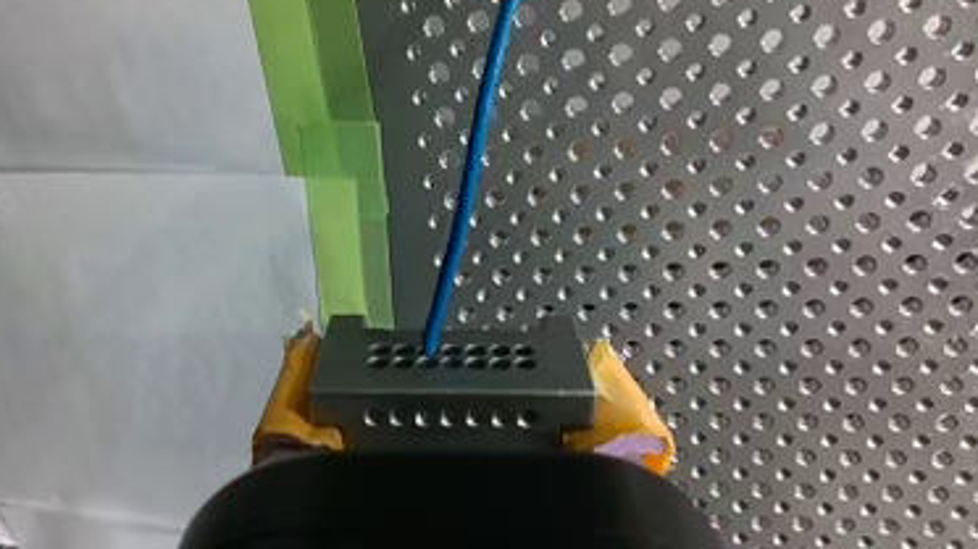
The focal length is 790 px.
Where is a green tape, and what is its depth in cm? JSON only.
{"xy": [303, 1], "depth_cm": 35.8}
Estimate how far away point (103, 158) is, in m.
0.42
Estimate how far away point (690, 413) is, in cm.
39.3
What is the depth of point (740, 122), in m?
0.34
